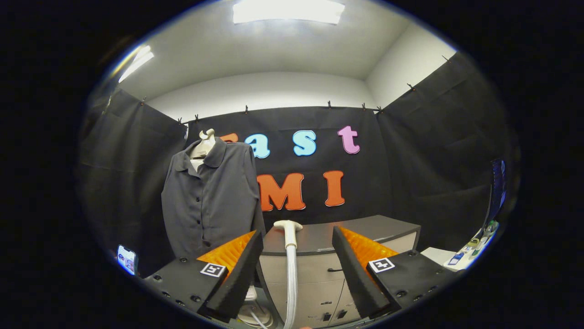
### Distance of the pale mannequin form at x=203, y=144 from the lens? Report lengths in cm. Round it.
It's about 60 centimetres away.

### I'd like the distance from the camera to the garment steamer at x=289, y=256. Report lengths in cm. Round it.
36 centimetres or so.

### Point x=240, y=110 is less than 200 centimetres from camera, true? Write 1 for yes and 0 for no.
1

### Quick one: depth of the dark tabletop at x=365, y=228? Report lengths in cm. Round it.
Estimated at 53 centimetres.

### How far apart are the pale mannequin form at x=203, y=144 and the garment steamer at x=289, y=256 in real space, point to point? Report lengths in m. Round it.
My estimate is 0.63 metres.

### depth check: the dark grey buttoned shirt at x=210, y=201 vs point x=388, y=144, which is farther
Point x=388, y=144, by depth.

